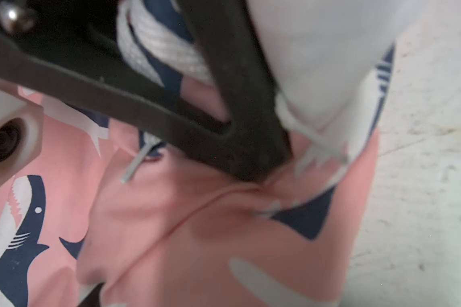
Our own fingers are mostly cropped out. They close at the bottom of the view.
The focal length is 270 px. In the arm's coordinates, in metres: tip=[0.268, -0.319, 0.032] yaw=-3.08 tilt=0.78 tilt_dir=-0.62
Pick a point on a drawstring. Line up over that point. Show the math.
Drawstring: at (163, 44)
Where the gripper would land: (203, 299)
Error right in the image ≈ 0.017 m (as if seen from straight overhead; perspective puts the point's pixel left of the landing spot)
Error up in the image ≈ 0.071 m
Image right, in the arm's axes = (cos(yaw), sin(yaw)) = (cos(-3.08), sin(-3.08)) = (-0.998, -0.062)
Image up, in the arm's axes = (-sin(yaw), cos(yaw)) = (0.062, -0.998)
Move = error right × image right + error up × image up = 0.017 × (-0.998, -0.062) + 0.071 × (0.062, -0.998) = (-0.013, -0.072) m
Target = tip + move = (0.268, -0.319) + (-0.013, -0.072) = (0.255, -0.391) m
Length of the move = √((-0.013)² + (-0.072)²) = 0.073 m
Lined up already (within 0.02 m)? 0.073 ≥ 0.02, so no
